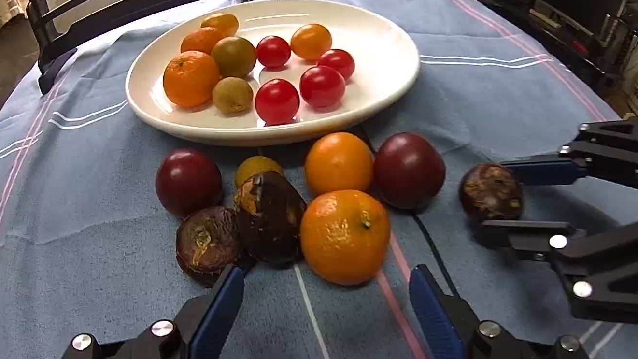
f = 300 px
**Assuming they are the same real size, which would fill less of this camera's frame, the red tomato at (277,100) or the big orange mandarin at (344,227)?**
The red tomato

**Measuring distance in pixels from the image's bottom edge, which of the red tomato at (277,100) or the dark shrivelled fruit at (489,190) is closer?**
The dark shrivelled fruit

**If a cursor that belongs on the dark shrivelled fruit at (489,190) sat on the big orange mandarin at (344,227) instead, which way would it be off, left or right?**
Left

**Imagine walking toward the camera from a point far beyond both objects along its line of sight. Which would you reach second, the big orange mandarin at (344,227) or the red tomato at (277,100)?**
The big orange mandarin

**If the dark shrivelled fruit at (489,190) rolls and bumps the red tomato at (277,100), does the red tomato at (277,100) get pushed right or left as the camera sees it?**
Left

